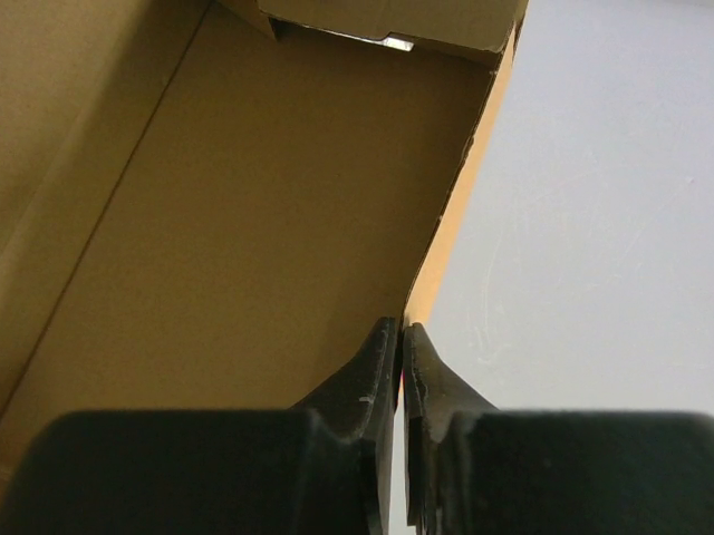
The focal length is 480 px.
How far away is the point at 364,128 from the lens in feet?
0.597

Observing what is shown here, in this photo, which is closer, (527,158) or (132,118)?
(132,118)

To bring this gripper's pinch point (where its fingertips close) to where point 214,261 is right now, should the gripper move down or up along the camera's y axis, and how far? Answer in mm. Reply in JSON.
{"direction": "up", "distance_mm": 22}

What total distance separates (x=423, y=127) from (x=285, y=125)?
0.173 ft

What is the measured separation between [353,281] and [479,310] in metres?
0.463

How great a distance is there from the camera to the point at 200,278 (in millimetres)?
186

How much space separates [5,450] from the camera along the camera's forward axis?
0.625ft

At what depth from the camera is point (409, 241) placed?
174 millimetres

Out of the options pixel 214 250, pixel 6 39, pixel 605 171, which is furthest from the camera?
pixel 605 171

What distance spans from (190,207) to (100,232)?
0.036 meters

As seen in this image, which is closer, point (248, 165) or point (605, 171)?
point (248, 165)

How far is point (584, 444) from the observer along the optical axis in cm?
3.1

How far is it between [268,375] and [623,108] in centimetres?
60.3

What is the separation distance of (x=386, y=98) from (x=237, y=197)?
0.068 m

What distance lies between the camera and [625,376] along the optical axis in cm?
54.9

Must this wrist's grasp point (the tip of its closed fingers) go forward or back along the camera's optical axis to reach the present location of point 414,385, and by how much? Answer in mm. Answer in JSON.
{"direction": "back", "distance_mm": 53}

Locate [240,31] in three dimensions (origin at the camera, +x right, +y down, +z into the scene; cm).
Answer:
(-4.5, -9.2, 19.4)

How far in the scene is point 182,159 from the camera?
0.193 m

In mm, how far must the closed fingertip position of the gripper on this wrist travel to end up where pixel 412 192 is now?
56

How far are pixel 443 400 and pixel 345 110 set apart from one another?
13.2 centimetres

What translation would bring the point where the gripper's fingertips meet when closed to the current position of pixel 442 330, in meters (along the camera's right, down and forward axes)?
(0.098, 0.061, 0.467)

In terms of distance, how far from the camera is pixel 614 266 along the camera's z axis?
0.566 meters

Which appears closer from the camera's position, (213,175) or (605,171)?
(213,175)

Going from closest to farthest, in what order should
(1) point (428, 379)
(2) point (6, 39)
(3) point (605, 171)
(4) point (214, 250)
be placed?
(1) point (428, 379)
(2) point (6, 39)
(4) point (214, 250)
(3) point (605, 171)

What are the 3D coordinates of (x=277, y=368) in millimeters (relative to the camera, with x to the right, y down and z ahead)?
(-28, 36, 175)

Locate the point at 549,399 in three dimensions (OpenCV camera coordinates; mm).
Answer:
(237, 163, 571)

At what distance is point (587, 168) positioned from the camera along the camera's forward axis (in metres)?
0.589
